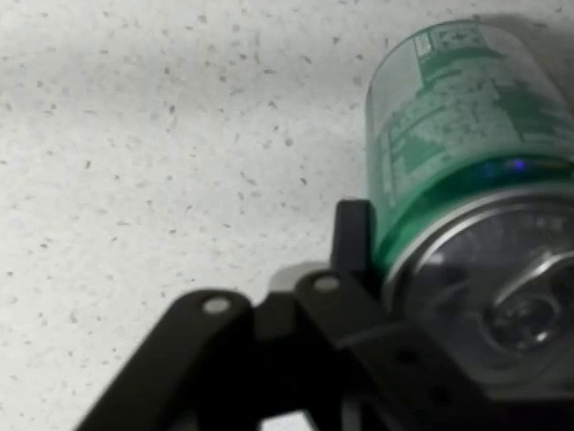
Query: Looking at this photo, would you say the spot at (64, 23) is nearer to the camera than the spot at (435, 97)? Write 1 for yes and 0 for no.
Result: 0
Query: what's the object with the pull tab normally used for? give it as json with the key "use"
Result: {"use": "holding a drink"}
Query: i need the depth for the spot at (203, 148)
Result: It's roughly 25 centimetres from the lens.
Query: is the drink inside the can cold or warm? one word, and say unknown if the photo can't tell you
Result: unknown
Query: What distance is there between the spot at (210, 267) and the green can seen at (470, 112)?
Result: Just about 16 centimetres.
Query: Camera-to-green can seen at (470, 112) range?
Result: Depth: 15 centimetres.
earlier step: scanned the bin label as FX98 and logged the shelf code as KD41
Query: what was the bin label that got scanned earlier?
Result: it was FX98
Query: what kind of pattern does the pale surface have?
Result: it's covered in small, scattered darker specks.
